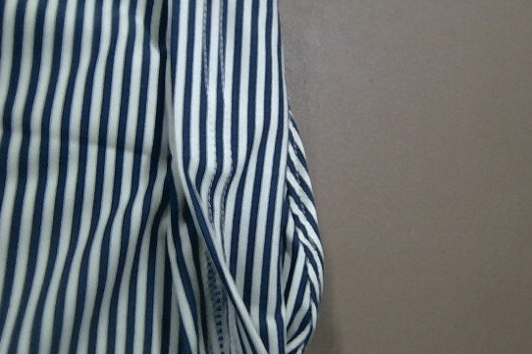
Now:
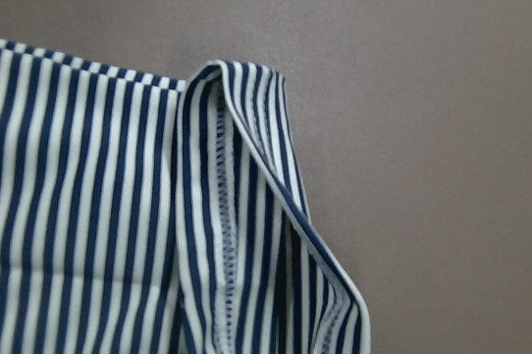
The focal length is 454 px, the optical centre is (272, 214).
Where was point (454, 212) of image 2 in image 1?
out of view
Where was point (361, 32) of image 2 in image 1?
out of view
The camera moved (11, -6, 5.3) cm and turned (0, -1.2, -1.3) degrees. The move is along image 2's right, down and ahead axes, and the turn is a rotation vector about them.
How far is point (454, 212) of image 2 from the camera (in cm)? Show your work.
Match in image 1: out of view, so can't triangulate
Depth by eye ≈ 21.4 cm
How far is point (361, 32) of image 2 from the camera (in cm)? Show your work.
Match in image 1: out of view, so can't triangulate
Depth by eye ≈ 21.1 cm
